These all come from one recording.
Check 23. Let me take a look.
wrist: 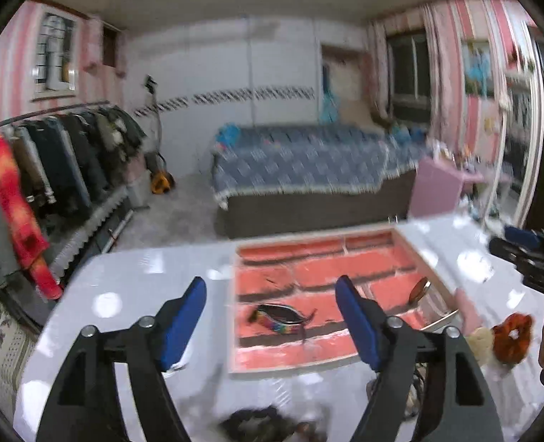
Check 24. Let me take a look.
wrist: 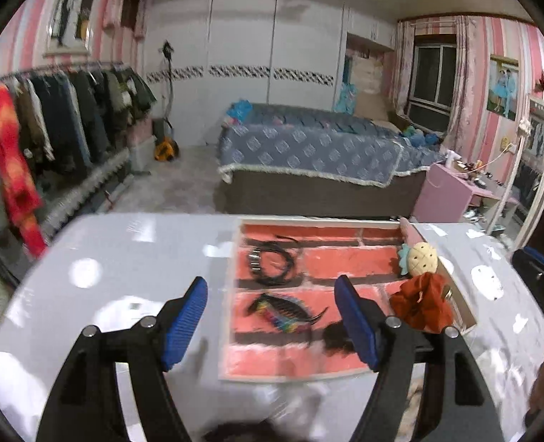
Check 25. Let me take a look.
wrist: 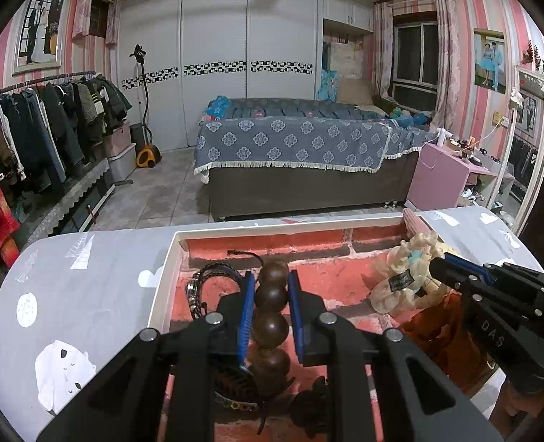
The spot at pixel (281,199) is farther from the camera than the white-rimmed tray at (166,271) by 1.29 metres.
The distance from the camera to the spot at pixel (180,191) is 1.95 metres.
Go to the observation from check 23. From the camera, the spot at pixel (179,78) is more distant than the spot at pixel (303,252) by 2.13 metres.
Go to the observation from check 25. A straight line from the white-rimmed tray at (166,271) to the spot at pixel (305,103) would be 3.02 metres long.
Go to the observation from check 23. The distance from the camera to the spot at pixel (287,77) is 2.83 metres.
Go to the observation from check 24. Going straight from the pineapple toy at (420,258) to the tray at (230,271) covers 0.28 metres.
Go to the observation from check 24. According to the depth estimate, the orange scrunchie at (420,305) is 0.20 metres from the camera.
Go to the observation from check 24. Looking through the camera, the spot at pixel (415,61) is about 2.16 metres away.
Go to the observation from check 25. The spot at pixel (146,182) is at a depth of 2.13 metres.
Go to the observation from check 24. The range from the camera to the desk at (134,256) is 0.29 metres.
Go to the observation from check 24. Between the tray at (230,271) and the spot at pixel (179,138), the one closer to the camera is the tray at (230,271).
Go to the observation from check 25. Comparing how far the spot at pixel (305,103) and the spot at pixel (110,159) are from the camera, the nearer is the spot at pixel (110,159).
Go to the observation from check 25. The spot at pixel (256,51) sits 2.40 metres from the camera.
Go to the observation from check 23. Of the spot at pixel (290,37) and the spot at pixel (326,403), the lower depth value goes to the spot at pixel (326,403).
